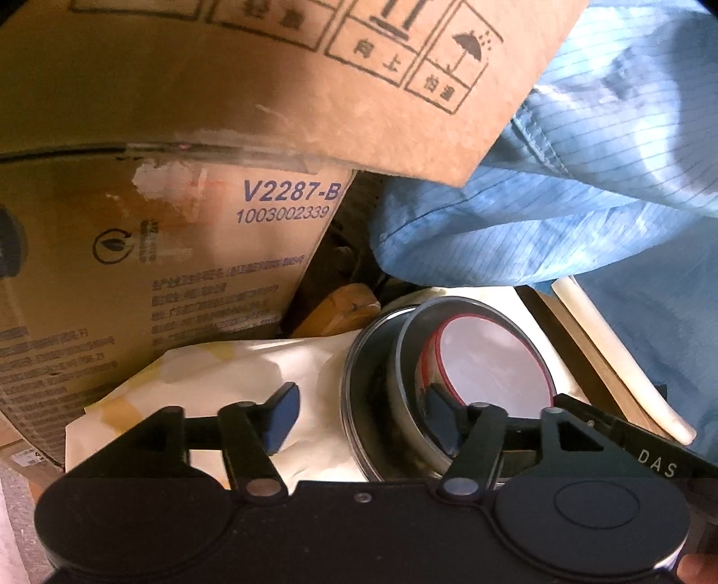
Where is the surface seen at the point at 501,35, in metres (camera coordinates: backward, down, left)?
(-0.060, -0.071, -0.036)

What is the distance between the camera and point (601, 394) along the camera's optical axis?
0.256 metres

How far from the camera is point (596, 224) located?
0.188 m

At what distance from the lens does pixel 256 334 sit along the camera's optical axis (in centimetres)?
20.2

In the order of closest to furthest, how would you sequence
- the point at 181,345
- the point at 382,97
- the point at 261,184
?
1. the point at 382,97
2. the point at 261,184
3. the point at 181,345

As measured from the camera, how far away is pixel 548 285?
261 millimetres

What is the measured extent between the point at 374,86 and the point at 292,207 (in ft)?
0.283

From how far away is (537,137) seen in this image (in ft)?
0.345

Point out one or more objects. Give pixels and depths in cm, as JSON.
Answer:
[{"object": "white paper", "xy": [234, 373], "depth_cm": 15.8}, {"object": "red-rimmed bowl", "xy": [494, 373], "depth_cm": 17.2}, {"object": "carton", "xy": [156, 270], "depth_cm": 11.4}, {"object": "wider dish", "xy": [359, 404], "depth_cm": 18.0}, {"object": "steel bowl", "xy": [404, 358], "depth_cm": 17.7}]

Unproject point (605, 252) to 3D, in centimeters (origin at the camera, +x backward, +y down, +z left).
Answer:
(-20.1, -4.2, -18.1)

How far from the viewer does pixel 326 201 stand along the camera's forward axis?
0.497 feet

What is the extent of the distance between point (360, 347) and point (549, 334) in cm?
20.1

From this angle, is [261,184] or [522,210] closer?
[261,184]

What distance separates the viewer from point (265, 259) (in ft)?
0.515

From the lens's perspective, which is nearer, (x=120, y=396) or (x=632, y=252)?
(x=120, y=396)

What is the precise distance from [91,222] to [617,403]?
373 millimetres

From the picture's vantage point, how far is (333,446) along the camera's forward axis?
0.603ft

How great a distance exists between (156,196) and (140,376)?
0.305 feet
